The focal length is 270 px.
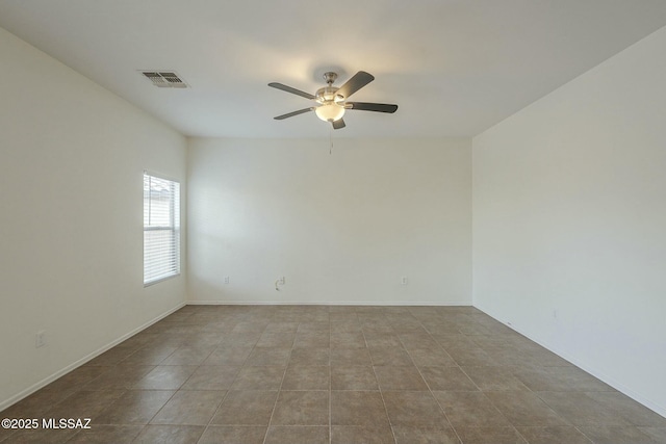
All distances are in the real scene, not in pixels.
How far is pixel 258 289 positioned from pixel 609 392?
4.25m

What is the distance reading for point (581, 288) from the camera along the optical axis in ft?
8.57

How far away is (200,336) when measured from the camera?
3.31 m

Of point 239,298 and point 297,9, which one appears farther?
point 239,298

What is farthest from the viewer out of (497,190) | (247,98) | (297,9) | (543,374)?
(497,190)

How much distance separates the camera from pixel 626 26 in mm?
1921

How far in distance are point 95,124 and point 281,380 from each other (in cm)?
313

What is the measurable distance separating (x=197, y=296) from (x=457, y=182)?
15.8ft

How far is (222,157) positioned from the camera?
14.9 ft

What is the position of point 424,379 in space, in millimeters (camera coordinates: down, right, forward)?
(1414, 819, 2424)

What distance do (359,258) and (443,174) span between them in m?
2.03

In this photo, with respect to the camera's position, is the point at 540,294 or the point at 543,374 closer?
the point at 543,374

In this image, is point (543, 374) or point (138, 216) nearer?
point (543, 374)

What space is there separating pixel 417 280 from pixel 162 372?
369 centimetres

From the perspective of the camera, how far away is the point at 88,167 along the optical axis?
2680mm

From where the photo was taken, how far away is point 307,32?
199cm

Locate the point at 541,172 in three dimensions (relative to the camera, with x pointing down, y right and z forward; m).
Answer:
(-0.57, 2.39, 3.08)

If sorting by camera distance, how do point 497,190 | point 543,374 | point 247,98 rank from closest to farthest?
point 543,374, point 247,98, point 497,190

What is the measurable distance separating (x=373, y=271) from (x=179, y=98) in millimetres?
3646

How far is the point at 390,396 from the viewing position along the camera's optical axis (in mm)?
2172

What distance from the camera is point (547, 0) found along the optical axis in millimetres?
1700

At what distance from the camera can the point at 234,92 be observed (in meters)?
2.90

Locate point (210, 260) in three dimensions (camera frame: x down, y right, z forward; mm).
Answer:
(650, -2066, 4551)
